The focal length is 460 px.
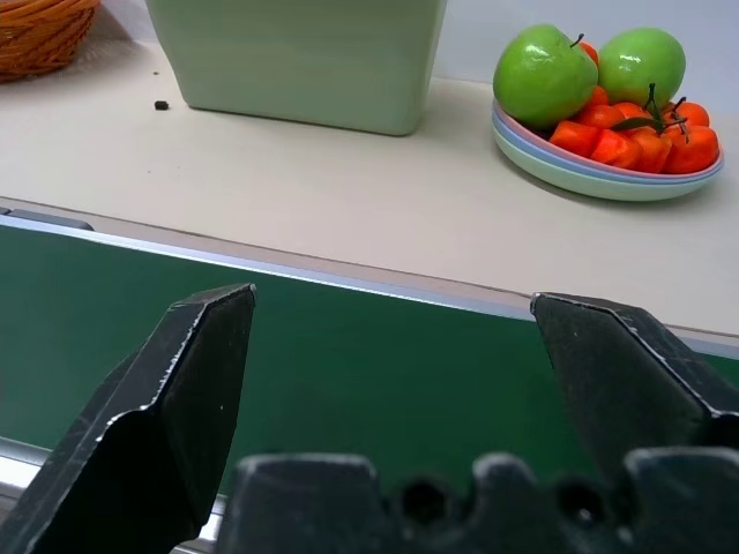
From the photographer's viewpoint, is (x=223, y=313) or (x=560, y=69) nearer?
(x=223, y=313)

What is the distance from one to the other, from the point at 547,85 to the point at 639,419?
0.320 metres

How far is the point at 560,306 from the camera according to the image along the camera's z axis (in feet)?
0.291

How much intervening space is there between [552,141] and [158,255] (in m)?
0.288

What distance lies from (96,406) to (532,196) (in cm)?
34.2

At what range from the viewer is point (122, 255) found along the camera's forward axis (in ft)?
0.557

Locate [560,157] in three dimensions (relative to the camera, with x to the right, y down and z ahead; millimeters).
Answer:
(138, -82, 315)

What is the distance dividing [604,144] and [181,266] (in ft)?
0.977

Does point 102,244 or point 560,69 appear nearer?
point 102,244

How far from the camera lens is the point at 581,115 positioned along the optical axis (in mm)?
345

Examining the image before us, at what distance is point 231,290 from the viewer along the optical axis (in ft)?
0.285

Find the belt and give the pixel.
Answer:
[346,368]

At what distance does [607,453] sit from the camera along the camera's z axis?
7.6cm

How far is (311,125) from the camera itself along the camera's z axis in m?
0.425

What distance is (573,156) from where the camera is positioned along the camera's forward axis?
311 mm

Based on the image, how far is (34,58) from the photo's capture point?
0.472m

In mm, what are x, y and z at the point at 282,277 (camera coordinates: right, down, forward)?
(-28, 1, 158)

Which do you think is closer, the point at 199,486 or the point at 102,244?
the point at 199,486
